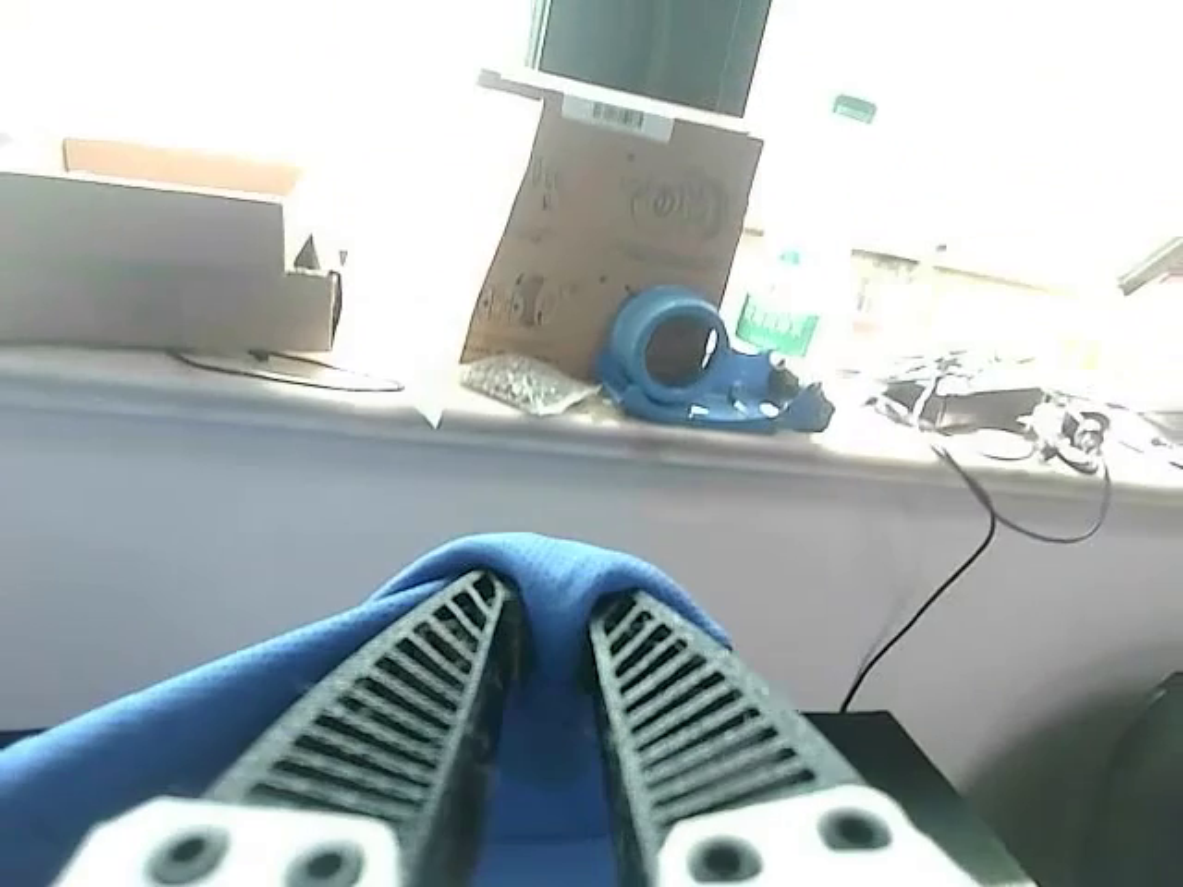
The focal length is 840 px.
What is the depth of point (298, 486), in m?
0.529
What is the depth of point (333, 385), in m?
0.515
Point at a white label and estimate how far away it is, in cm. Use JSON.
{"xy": [605, 115], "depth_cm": 55.6}
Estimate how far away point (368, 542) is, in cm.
55.7
